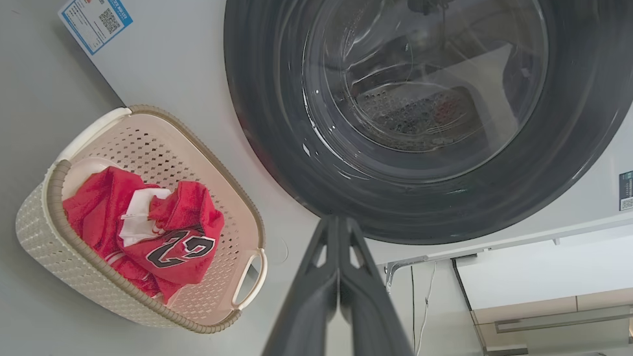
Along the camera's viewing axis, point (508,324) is 348.3 centimeters out.
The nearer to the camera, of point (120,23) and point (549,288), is point (120,23).
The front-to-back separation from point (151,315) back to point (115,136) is 6.3 centimeters.
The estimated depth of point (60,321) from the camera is 37.9 centimeters.
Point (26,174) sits 40.5 centimeters from the camera.
